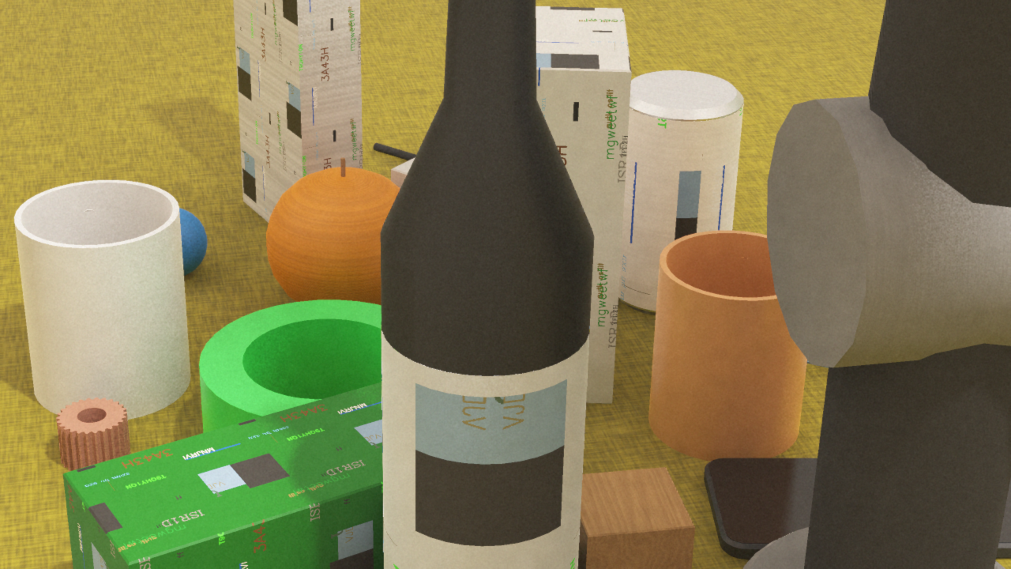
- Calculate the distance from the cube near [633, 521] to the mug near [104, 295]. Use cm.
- 28.1 cm.
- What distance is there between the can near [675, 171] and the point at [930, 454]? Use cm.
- 33.7 cm.
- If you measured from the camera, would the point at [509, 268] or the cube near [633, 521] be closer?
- The point at [509, 268].
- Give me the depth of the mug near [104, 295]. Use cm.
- 82.8 cm.
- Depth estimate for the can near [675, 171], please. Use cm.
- 92.4 cm.
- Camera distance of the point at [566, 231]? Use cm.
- 60.4 cm.
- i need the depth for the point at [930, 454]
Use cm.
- 61.5 cm.
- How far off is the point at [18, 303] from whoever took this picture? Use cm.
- 96.6 cm.
